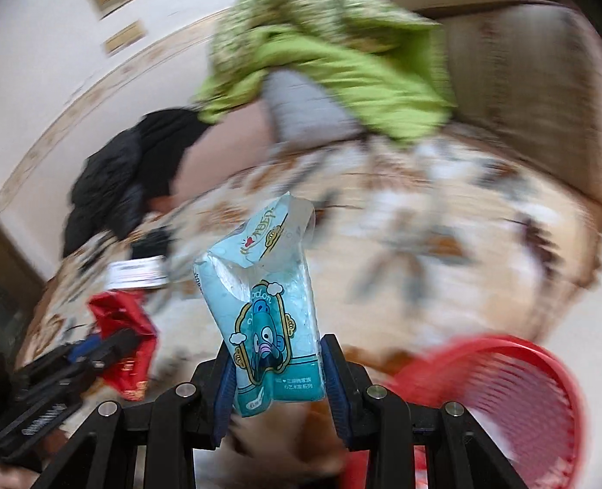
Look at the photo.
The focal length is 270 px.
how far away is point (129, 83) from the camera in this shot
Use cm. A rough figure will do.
76
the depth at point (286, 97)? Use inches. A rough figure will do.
26
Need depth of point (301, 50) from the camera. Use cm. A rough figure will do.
59
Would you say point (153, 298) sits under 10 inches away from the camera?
no
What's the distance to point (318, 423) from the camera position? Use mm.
197
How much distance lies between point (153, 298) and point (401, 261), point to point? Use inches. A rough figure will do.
15
